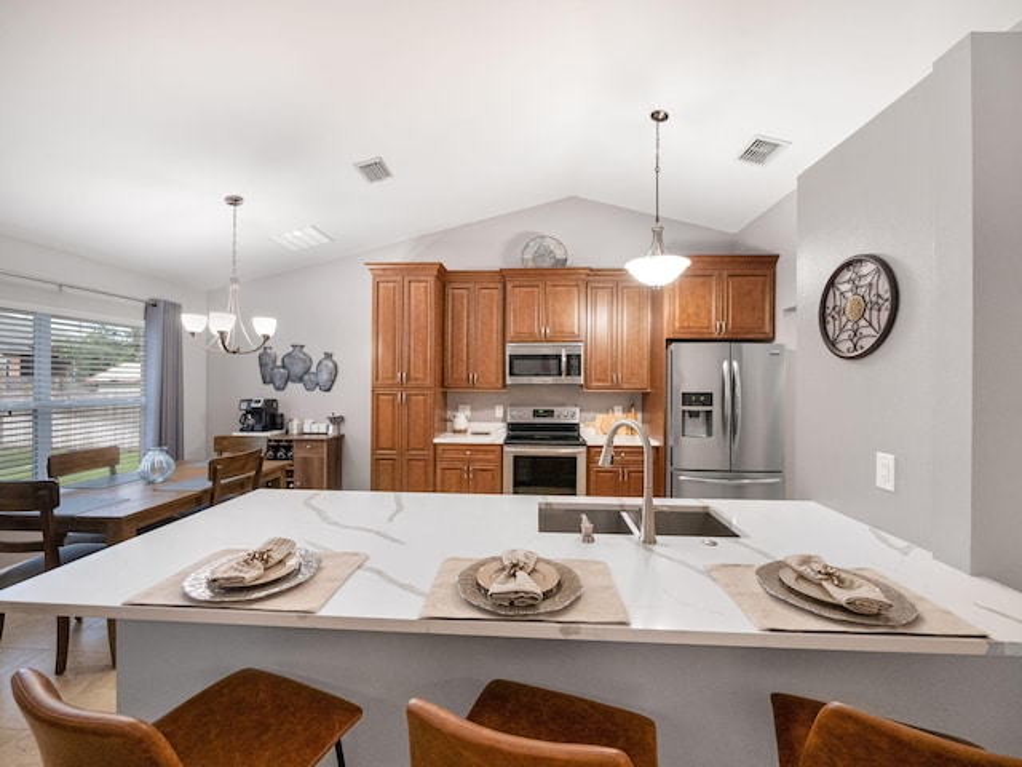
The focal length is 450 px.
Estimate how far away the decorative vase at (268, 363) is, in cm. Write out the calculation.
Edge pixels: (267, 346), (267, 385)
Physical size: about 40.8 cm
Apparent size = 385 - 346 = 39 px
Distance from the camera = focal length * physical size / apparent size = 450 * 40.8 / 39 = 470.8 cm
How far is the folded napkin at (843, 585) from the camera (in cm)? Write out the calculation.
Edge pixels: (783, 561), (891, 607)
Physical size: about 26.8 cm
Apparent size = sqrt((891 - 783)^2 + (607 - 561)^2) = 117 px
Distance from the camera = focal length * physical size / apparent size = 450 * 26.8 / 117 = 103.1 cm
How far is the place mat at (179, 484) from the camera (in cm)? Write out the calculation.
Edge pixels: (159, 486), (210, 482)
Physical size: about 29.9 cm
Apparent size = sqrt((210 - 159)^2 + (486 - 482)^2) = 51 px
Distance from the camera = focal length * physical size / apparent size = 450 * 29.9 / 51 = 263.8 cm
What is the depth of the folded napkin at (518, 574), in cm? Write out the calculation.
Edge pixels: (515, 549), (515, 606)
Physical size: about 12.5 cm
Apparent size = 606 - 549 = 57 px
Distance from the camera = focal length * physical size / apparent size = 450 * 12.5 / 57 = 98.7 cm
